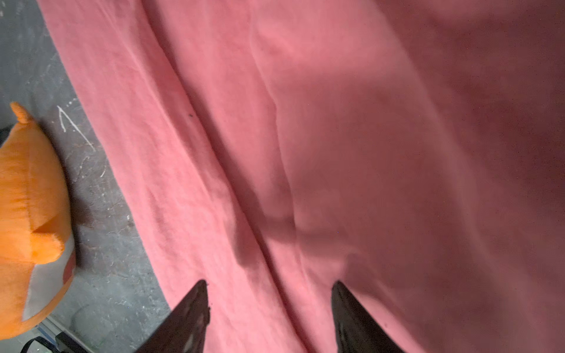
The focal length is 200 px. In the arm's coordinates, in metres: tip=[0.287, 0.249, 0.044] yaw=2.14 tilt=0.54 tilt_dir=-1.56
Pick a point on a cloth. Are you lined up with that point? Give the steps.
Cloth: at (326, 141)
Spot straight below the gripper: (287, 260)
Error right in the picture ≈ 0.020 m
Error up in the picture ≈ 0.065 m
Picture right, in the arm's axes = (cos(yaw), sin(yaw)) = (cos(2.14), sin(2.14)) = (-0.539, 0.842)
Picture up, in the arm's axes = (-sin(yaw), cos(yaw)) = (-0.842, -0.539)
Move = error right · picture right + error up · picture up = 0.020 · (-0.539, 0.842) + 0.065 · (-0.842, -0.539) = (-0.066, -0.018) m
New position = tip + move = (0.287, 0.249) + (-0.066, -0.018) = (0.221, 0.231) m
Length of the move = √((-0.066)² + (-0.018)²) = 0.068 m
Lined up (within 0.02 m)? 0.068 ≥ 0.02, so no
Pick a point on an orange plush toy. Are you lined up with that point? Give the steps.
Orange plush toy: at (36, 237)
Spot straight below the gripper: (287, 260)
Error right in the picture ≈ -0.243 m
Error up in the picture ≈ -0.021 m (as if seen from straight overhead; perspective puts the point's pixel above the landing spot)
Picture right, in the arm's axes = (cos(yaw), sin(yaw)) = (cos(2.14), sin(2.14)) = (-0.539, 0.842)
Picture up, in the arm's axes = (-sin(yaw), cos(yaw)) = (-0.842, -0.539)
Move = error right · picture right + error up · picture up = -0.243 · (-0.539, 0.842) + (-0.021) · (-0.842, -0.539) = (0.149, -0.193) m
New position = tip + move = (0.287, 0.249) + (0.149, -0.193) = (0.436, 0.056) m
Length of the move = √(0.149² + (-0.193)²) = 0.244 m
Lined up (within 0.02 m)? 0.244 ≥ 0.02, so no
